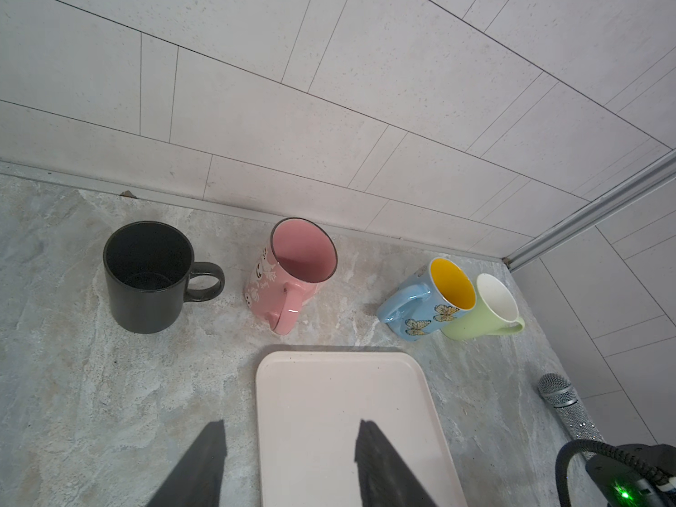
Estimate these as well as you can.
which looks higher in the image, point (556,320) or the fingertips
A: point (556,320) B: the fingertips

A: point (556,320)

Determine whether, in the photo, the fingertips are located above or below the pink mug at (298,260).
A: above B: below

B: below

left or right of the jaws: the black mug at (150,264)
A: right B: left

B: left

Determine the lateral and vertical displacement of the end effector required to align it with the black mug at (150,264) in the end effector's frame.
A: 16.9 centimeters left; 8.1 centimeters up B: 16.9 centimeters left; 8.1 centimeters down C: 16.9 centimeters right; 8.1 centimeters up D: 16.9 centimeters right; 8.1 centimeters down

B: 16.9 centimeters left; 8.1 centimeters down

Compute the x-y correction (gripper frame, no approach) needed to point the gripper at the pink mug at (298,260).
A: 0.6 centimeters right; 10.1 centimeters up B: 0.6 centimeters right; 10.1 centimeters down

B: 0.6 centimeters right; 10.1 centimeters down

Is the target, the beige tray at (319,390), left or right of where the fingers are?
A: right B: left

A: right

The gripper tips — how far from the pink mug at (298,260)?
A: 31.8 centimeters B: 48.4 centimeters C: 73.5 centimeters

A: 31.8 centimeters

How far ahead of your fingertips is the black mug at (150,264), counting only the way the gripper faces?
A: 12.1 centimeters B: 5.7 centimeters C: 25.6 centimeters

C: 25.6 centimeters

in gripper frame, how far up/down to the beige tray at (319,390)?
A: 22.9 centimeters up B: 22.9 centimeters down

B: 22.9 centimeters down

